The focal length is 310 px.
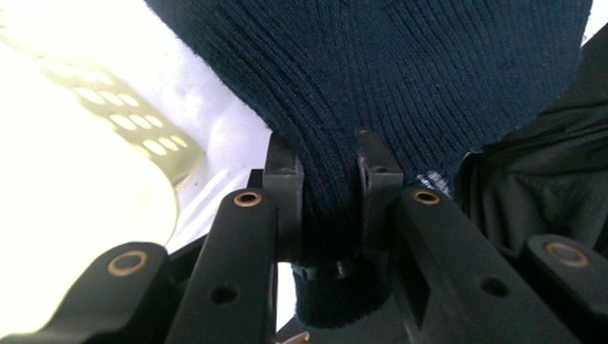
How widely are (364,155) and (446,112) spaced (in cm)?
6.0

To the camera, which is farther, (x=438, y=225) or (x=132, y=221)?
(x=132, y=221)

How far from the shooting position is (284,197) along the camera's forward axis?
85 mm

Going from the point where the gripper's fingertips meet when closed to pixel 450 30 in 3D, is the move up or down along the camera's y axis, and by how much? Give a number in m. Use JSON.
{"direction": "up", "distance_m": 0.057}

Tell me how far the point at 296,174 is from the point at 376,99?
5.6 cm

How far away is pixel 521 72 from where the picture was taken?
0.143 m

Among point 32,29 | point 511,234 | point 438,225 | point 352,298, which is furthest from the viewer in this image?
point 511,234

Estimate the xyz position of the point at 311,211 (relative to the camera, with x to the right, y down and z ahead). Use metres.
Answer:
(0.002, 0.012, 0.098)

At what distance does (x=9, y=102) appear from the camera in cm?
16.3

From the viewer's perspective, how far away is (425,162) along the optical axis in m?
0.123

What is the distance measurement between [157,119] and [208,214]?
0.209ft

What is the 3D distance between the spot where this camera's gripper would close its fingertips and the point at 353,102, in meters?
0.028

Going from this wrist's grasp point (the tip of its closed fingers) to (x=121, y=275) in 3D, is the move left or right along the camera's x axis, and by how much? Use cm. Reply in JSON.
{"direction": "left", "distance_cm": 3.8}

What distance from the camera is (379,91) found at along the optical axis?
0.124 metres

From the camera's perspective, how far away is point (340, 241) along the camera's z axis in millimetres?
99

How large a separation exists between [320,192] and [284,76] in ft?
0.135

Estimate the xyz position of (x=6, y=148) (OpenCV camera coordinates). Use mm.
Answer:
(-161, -13, 168)

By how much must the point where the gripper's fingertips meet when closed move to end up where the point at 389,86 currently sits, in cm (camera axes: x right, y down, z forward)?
(3.0, -3.0, 1.8)

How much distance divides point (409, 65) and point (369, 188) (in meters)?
0.074

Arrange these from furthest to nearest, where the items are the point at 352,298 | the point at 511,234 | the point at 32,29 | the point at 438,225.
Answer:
the point at 511,234, the point at 32,29, the point at 352,298, the point at 438,225

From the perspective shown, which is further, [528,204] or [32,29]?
[528,204]

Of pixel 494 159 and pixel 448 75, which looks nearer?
pixel 448 75

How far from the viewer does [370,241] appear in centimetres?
8.9

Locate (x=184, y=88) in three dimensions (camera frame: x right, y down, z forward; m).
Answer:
(-0.067, -0.047, 0.172)

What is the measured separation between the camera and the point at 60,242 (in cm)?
18.1

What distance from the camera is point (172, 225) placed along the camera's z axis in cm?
10.3

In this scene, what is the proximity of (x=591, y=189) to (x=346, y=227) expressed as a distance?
0.302 meters
